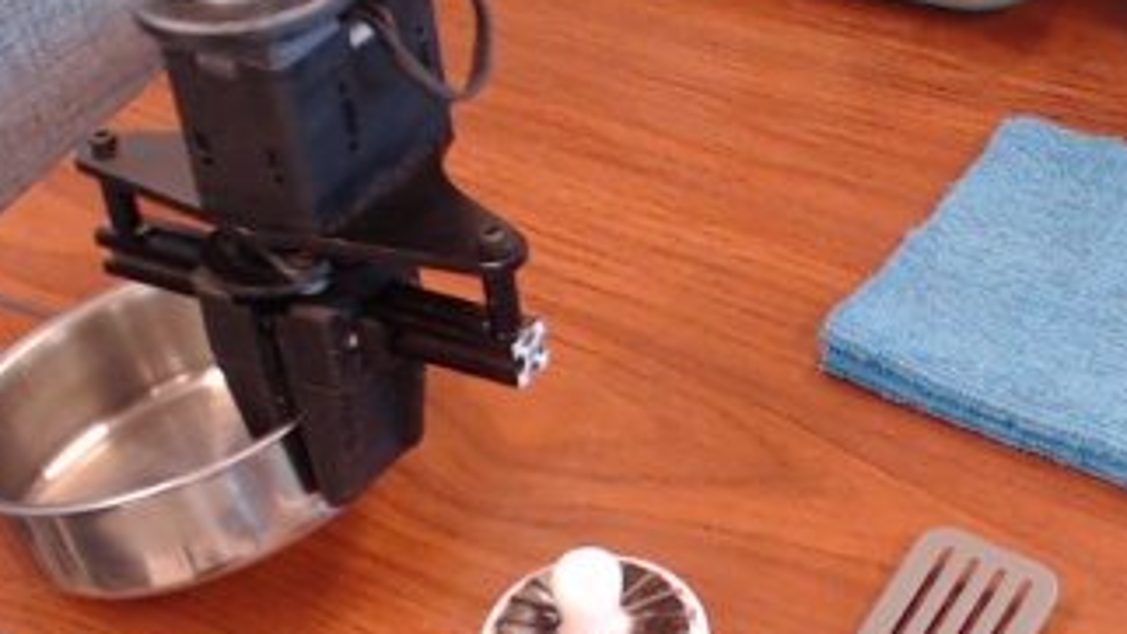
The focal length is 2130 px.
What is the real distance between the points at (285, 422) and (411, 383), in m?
0.03
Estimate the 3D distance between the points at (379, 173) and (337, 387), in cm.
4.1
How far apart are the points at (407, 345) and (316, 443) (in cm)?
4.7
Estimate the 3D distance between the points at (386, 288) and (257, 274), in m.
0.03
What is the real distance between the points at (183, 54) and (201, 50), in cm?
0.5
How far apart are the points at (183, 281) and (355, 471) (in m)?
0.05
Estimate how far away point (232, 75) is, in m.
0.38
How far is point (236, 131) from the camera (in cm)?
38.3
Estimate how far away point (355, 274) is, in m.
0.40
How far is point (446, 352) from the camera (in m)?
0.40
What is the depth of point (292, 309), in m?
0.40
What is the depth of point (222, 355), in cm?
41.8
